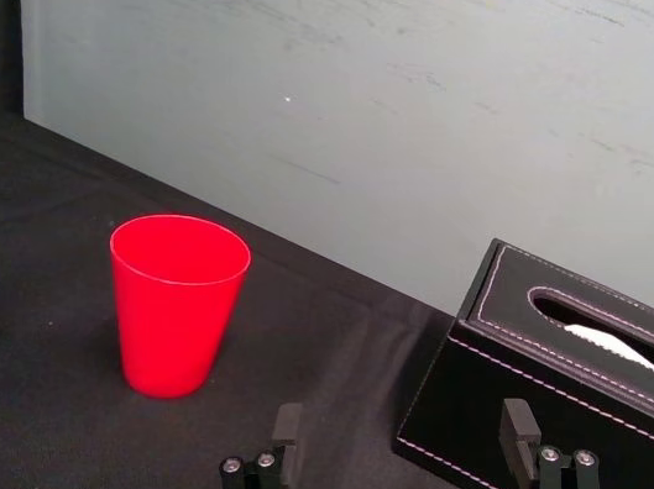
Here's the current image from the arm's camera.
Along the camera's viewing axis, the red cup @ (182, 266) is 27.2 centimetres out.
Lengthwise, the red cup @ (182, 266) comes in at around 9.4 centimetres.
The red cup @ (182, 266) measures 5.4 centimetres across.
